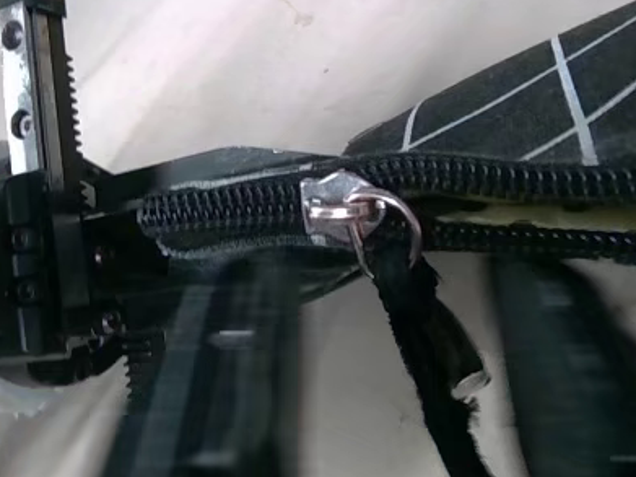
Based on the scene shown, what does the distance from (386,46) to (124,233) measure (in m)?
0.128

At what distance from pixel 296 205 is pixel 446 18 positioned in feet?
0.468

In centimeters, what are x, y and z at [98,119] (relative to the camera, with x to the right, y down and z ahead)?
(-10.2, -5.5, 29.4)

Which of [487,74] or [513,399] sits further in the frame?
[487,74]

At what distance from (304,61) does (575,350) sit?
18.8 centimetres

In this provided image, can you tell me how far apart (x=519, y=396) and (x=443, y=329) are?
1.3cm

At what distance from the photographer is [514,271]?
8.5 cm

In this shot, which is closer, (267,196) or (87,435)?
(267,196)

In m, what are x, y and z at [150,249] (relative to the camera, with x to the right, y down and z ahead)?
(-0.033, 0.002, 0.128)

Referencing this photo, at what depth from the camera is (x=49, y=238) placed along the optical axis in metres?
0.126

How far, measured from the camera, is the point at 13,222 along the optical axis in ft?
0.409

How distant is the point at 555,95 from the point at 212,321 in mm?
61

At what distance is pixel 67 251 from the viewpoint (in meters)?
0.126

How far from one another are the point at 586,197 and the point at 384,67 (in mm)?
147

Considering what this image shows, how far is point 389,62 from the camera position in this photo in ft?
0.707

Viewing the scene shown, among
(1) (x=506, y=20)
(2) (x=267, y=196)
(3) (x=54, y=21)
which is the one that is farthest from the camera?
(1) (x=506, y=20)

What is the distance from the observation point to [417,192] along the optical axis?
0.273 ft

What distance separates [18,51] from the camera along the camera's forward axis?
0.447 feet

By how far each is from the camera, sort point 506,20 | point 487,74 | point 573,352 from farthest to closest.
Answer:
point 506,20 > point 487,74 > point 573,352

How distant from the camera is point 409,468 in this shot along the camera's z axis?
5.79 inches

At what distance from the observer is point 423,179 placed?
0.082 m

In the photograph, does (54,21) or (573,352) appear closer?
(573,352)

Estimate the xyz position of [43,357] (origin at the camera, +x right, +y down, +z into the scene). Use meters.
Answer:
(-0.053, 0.023, 0.124)
